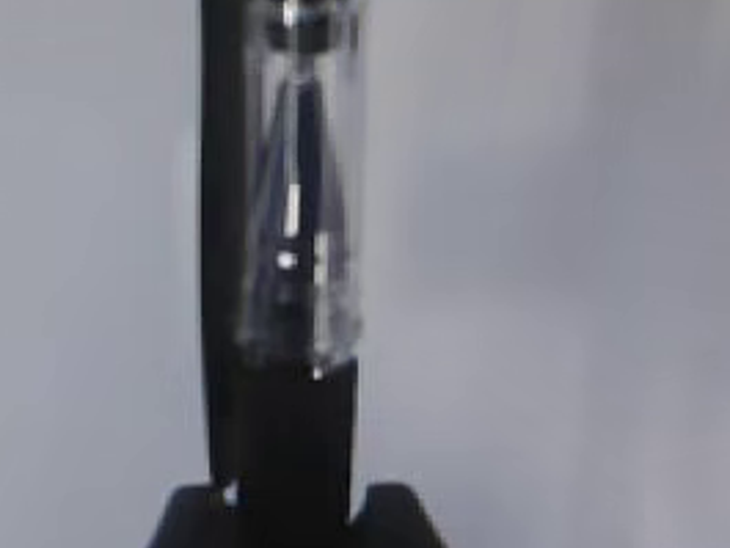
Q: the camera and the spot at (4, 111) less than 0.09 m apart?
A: no
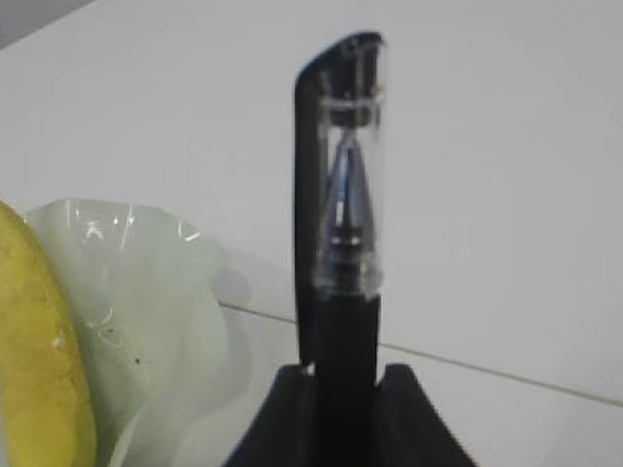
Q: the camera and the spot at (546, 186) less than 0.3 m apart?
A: no
